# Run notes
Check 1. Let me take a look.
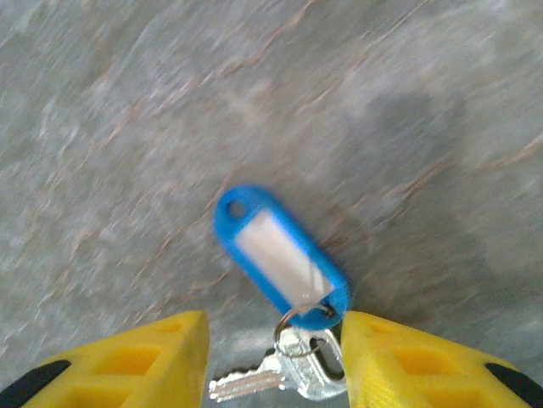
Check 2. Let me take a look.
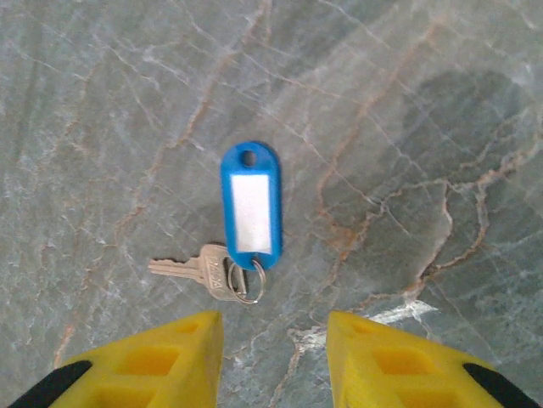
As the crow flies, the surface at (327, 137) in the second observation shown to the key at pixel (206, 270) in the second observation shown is 7.5 centimetres.
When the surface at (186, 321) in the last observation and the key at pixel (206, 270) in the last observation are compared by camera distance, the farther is the key at pixel (206, 270) in the last observation.
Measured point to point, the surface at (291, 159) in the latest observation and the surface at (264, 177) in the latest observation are 1.1 centimetres apart.
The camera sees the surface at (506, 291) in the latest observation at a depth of 9.2 centimetres.
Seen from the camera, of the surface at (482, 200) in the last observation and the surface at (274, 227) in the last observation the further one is the surface at (274, 227) in the last observation.
